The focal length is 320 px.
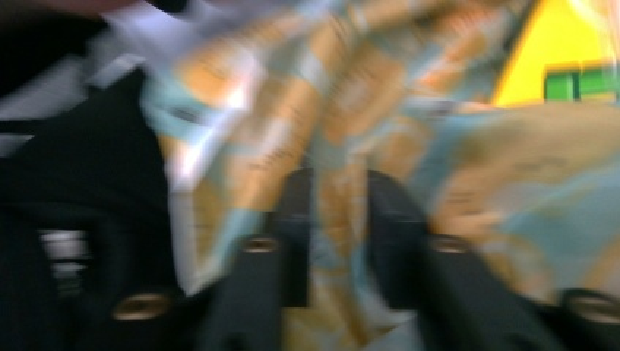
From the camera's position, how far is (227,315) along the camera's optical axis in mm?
56

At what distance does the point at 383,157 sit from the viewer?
13.1 cm

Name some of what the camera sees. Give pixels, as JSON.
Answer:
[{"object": "bag film", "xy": [337, 212]}]

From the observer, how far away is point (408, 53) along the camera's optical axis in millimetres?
154

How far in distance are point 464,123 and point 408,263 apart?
5.5cm

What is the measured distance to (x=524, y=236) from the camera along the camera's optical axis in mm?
88

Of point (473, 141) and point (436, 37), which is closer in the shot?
point (473, 141)

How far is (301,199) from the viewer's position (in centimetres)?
9.4

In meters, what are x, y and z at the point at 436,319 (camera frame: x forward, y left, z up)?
(0.065, -0.026, -0.030)

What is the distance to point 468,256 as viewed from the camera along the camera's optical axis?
0.070 meters

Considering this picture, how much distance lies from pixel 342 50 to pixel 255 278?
4.55 inches

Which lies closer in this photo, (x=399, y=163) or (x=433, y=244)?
(x=433, y=244)

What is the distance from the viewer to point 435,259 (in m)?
0.069

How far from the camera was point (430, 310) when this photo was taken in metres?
0.069

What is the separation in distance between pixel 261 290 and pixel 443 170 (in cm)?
7.8

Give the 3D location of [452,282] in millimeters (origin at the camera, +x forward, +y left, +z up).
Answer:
(61, -28, -21)

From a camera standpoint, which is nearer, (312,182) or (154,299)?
(154,299)

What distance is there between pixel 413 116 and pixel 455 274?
0.265ft
